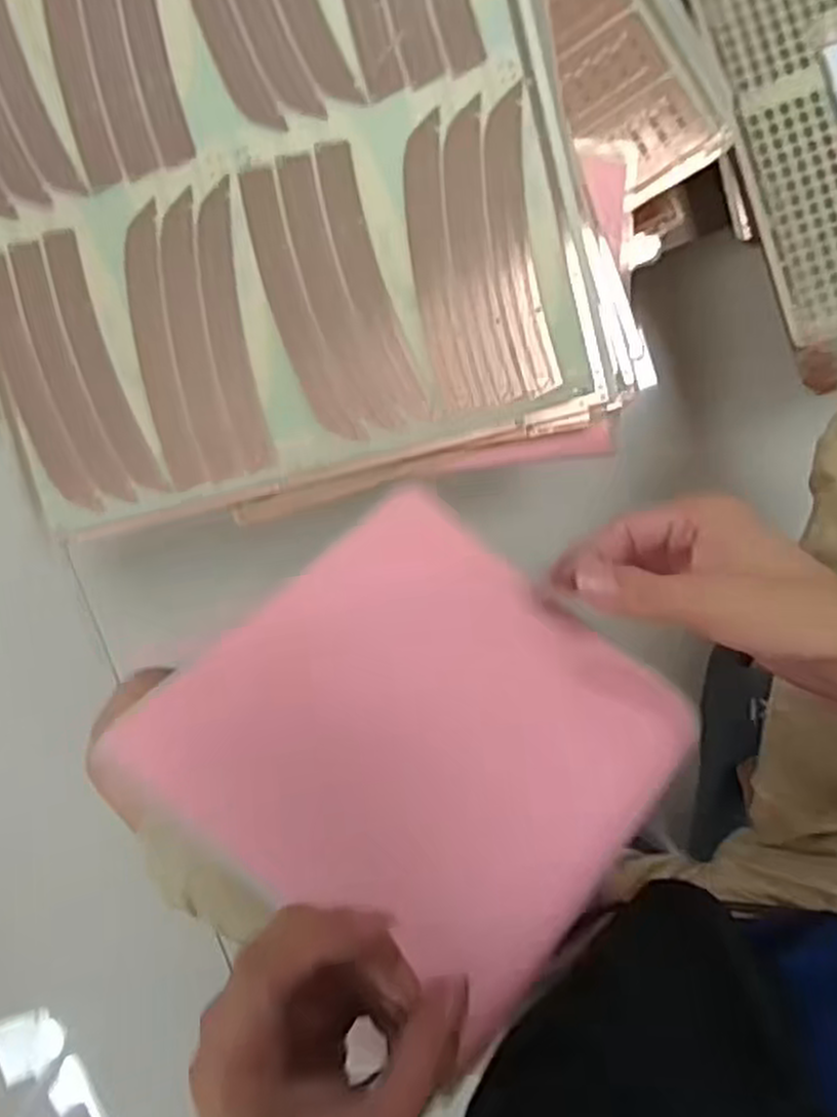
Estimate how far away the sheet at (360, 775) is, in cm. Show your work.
Edge pixels: (119, 718), (506, 1020)
Physical size ≈ 24.8 cm
Apparent size = √((506 - 119)² + (1020 - 718)²) = 491 px
Focal length ≈ 800 px
Depth = focal length · physical size / apparent size = 800 · 24.8 / 491 = 40.4 cm
